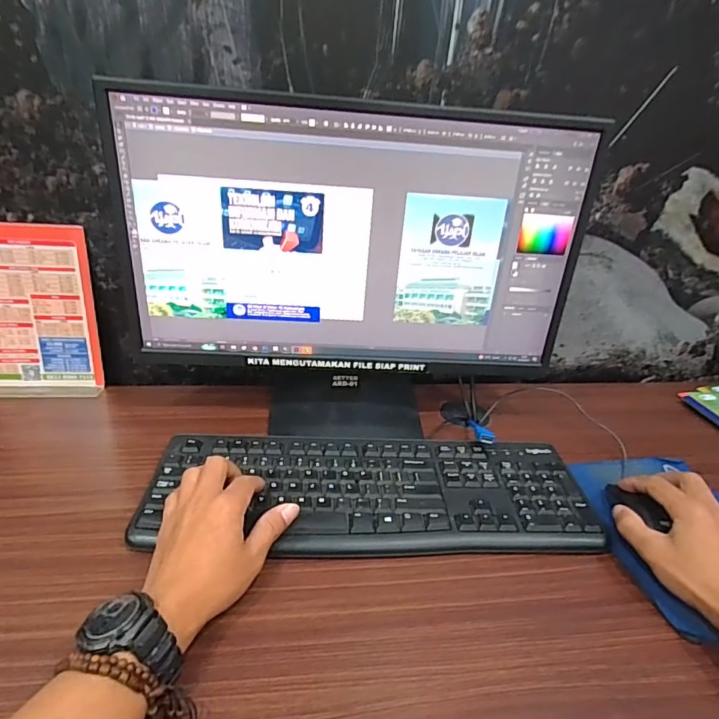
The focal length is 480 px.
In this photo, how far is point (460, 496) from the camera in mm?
477

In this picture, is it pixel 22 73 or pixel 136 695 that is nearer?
pixel 136 695

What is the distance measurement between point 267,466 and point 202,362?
16.4cm

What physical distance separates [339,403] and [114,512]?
0.932ft

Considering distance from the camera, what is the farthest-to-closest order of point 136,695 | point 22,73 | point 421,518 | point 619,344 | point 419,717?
point 619,344 → point 22,73 → point 421,518 → point 419,717 → point 136,695

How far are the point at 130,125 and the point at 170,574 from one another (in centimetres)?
40.2

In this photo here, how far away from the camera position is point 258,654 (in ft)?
1.135

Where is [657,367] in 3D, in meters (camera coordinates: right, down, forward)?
(0.501, 0.013, 0.802)

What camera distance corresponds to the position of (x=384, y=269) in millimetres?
533

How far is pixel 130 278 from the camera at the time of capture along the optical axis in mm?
520

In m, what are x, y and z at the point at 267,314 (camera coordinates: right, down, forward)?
(-0.105, -0.052, 0.548)

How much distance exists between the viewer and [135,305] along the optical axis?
0.533 m

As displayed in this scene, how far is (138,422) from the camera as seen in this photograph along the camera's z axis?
0.583 meters

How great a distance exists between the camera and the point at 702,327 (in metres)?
0.772

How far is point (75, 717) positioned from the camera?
0.838ft

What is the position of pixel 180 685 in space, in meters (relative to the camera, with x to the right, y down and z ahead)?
(-0.120, 0.220, 0.321)

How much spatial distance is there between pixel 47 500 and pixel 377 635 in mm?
338

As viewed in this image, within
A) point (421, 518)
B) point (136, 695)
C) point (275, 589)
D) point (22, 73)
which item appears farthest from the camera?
point (22, 73)

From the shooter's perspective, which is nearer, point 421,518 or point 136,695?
point 136,695

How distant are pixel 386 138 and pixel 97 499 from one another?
0.455 metres

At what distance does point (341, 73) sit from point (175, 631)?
0.563 meters

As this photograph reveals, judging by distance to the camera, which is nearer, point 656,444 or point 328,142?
point 328,142

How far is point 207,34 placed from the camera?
51.0 cm
